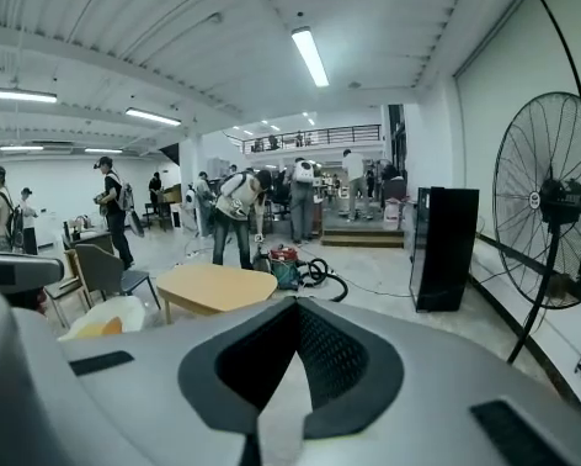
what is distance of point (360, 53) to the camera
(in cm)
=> about 175.8 cm
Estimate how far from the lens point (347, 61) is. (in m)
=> about 1.951 m
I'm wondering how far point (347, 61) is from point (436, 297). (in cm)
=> about 313.7 cm
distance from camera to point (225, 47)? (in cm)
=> about 159.4 cm
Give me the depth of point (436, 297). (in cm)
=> about 133.3 cm
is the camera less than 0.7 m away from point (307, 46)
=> no
